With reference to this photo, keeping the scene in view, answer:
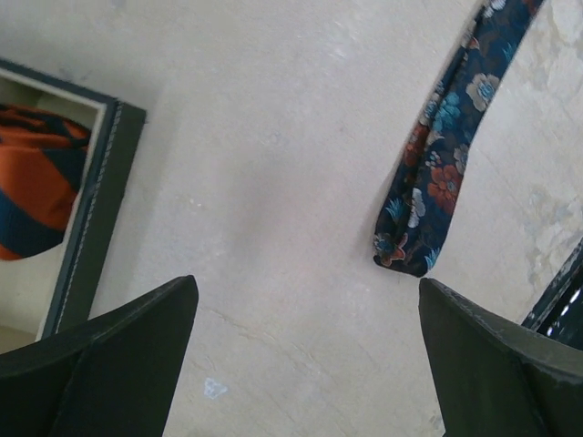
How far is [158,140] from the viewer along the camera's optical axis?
0.881 feet

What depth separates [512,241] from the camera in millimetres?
286

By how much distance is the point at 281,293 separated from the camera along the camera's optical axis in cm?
28.6

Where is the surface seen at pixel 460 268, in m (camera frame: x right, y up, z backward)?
(0.128, -0.038, -0.288)

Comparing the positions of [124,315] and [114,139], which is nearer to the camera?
[124,315]

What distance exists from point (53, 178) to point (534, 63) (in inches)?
12.31

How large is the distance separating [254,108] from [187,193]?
0.240 feet

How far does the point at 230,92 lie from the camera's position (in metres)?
0.265

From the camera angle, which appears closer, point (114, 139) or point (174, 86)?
point (114, 139)

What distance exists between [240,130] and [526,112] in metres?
0.207

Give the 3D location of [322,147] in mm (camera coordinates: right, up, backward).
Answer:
(22, 49, -272)

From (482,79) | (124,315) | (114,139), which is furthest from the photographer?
(482,79)

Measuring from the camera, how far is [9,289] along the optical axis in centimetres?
27.5

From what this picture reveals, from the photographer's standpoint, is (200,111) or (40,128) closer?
(40,128)

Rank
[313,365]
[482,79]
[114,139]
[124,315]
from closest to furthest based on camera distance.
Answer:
[124,315] → [114,139] → [482,79] → [313,365]

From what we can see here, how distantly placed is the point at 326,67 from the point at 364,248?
0.423 feet

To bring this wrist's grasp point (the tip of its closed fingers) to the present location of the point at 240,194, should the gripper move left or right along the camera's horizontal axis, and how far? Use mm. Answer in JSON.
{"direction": "left", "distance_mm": 41}

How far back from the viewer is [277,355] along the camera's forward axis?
0.293 m

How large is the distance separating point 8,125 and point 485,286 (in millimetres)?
323

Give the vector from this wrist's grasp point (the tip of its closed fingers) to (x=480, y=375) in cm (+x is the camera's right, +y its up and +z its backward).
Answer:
(3.7, -1.1, 6.2)

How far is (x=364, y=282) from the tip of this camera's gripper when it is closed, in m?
0.148

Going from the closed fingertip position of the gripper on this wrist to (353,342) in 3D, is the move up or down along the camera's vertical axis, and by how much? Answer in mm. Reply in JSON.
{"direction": "down", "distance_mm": 69}

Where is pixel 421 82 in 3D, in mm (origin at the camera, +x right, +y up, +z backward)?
(91, 95, -267)

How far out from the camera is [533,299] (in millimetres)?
293

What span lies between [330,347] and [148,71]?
0.752ft

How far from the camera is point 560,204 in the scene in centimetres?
28.3

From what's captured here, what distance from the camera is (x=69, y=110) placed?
0.847 feet
